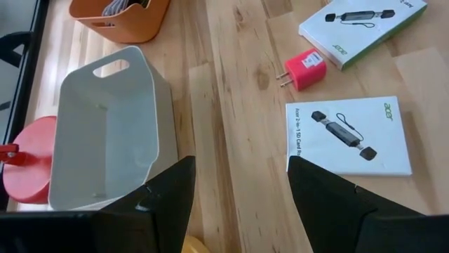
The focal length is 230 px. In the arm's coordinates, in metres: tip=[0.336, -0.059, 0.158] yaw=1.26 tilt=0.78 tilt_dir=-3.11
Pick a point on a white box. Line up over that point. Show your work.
White box: pixel (377, 158)
Spot straight below the gripper: (283, 197)
Offset right in the picture ≈ 0.100 m
Offset up in the picture ≈ 0.033 m
Picture right, in the arm's axes = (cos(yaw), sin(yaw)) = (cos(1.26), sin(1.26)) = (0.306, 0.952)
Picture up, in the arm's axes = (-sin(yaw), cos(yaw)) = (-0.952, 0.306)
Move = offset right × picture right + offset up × picture up = 0.100 × (0.306, 0.952) + 0.033 × (-0.952, 0.306) = (-0.001, 0.105) m
New position = tip + move = (0.336, -0.059) + (-0.001, 0.105) = (0.335, 0.046) m
Length of the move = √((-0.001)² + 0.105²) = 0.105 m
Lined up before the move (within 0.02 m)? 0.105 ≥ 0.02, so no
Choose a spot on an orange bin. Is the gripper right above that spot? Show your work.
Orange bin: pixel (136, 23)
Spot straight below the gripper: (283, 197)
Offset right in the picture ≈ -0.203 m
Offset up in the picture ≈ 0.274 m
Picture right, in the arm's axes = (cos(yaw), sin(yaw)) = (cos(1.26), sin(1.26)) = (0.306, 0.952)
Picture up, in the arm's axes = (-sin(yaw), cos(yaw)) = (-0.952, 0.306)
Move = offset right × picture right + offset up × picture up = -0.203 × (0.306, 0.952) + 0.274 × (-0.952, 0.306) = (-0.323, -0.109) m
New position = tip + move = (0.336, -0.059) + (-0.323, -0.109) = (0.013, -0.168) m
Length of the move = √((-0.323)² + (-0.109)²) = 0.341 m
Lined up (within 0.02 m)? 0.341 ≥ 0.02, so no
